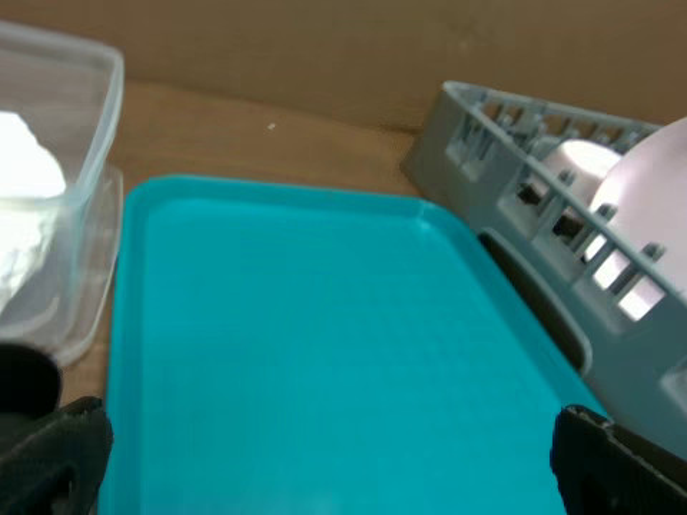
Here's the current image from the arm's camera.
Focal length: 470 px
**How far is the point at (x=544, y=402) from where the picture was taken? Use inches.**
12.7 inches, roughly.

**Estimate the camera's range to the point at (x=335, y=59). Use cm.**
It's roughly 55.8 centimetres from the lens.

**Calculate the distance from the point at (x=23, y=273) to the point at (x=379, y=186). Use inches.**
My estimate is 13.6 inches.

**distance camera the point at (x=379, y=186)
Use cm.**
About 50.1 centimetres from the camera.

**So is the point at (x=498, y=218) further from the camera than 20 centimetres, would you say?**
Yes.

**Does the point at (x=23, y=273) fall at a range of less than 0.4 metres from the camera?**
Yes.

